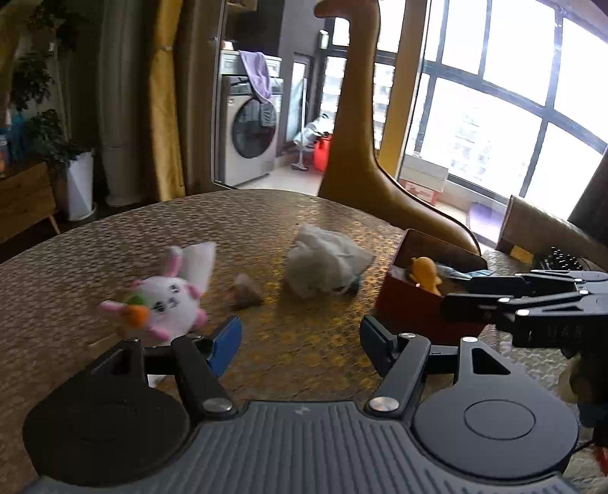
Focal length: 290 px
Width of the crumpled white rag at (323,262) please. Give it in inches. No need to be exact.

approx. 5 inches

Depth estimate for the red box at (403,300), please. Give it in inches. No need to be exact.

approx. 16 inches

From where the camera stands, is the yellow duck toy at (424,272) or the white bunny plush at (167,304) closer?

the white bunny plush

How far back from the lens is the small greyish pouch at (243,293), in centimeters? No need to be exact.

approx. 39 centimeters

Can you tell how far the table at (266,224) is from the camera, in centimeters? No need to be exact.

approx. 60 centimeters

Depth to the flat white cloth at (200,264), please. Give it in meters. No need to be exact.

approx. 0.43 meters

